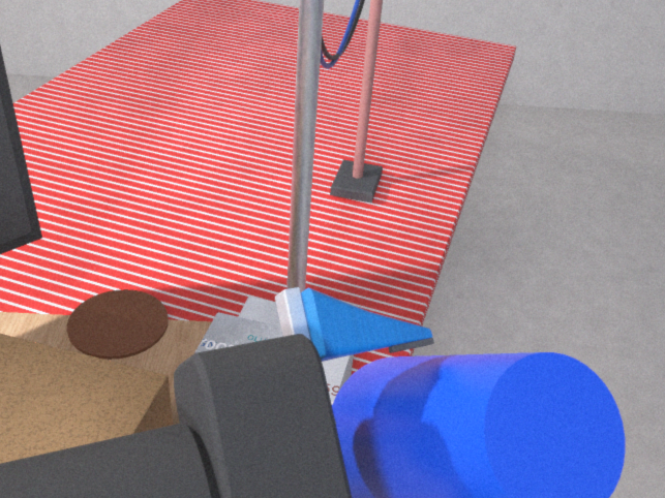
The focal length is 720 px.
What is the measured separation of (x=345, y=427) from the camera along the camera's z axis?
274mm

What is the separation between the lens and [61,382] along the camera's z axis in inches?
21.27

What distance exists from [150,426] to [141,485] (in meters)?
0.367

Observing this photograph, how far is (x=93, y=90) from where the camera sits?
3.661 feet

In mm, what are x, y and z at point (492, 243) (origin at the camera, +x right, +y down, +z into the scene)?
(543, -19, 2442)

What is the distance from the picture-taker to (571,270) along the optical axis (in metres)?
2.353

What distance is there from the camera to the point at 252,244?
32.51 inches

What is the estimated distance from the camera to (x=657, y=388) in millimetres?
1950

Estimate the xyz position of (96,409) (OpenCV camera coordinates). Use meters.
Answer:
(-0.174, 0.119, 0.522)

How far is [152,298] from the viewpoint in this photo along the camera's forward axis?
73.0 cm

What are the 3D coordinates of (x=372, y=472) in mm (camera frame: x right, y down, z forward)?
(14, 80, 256)

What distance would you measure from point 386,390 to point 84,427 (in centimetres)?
32.8

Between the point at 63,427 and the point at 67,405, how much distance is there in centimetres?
2.0

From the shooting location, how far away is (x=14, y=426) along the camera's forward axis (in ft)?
1.656

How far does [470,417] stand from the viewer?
0.205m
